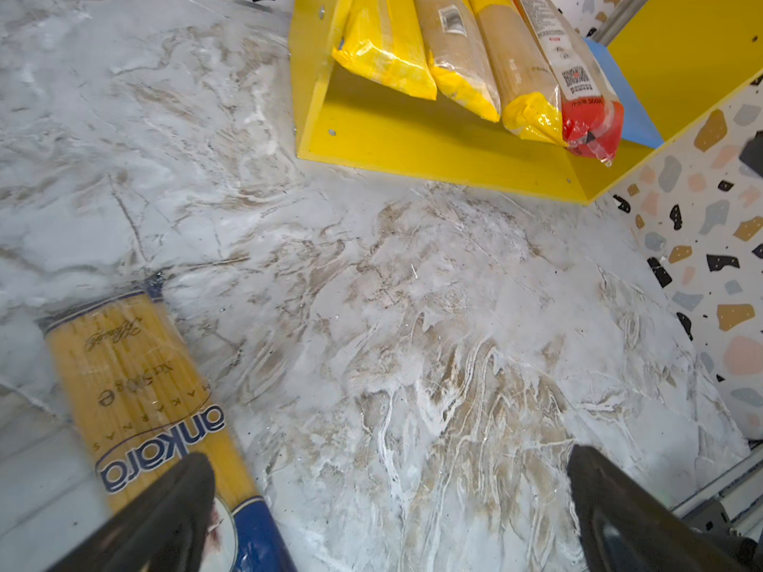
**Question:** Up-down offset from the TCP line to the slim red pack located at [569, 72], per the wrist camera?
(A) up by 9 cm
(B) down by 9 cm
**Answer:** A

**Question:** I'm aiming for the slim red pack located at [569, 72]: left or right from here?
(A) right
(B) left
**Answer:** A

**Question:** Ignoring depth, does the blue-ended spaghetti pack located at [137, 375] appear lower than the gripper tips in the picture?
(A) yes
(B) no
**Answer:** B

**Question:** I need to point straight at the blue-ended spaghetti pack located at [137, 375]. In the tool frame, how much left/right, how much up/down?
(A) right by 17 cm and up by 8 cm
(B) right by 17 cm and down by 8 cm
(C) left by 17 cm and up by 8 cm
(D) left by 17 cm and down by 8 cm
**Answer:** D

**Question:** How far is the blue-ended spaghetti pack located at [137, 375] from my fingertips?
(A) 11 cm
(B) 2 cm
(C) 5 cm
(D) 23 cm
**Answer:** D

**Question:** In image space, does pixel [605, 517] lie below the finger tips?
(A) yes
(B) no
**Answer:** A

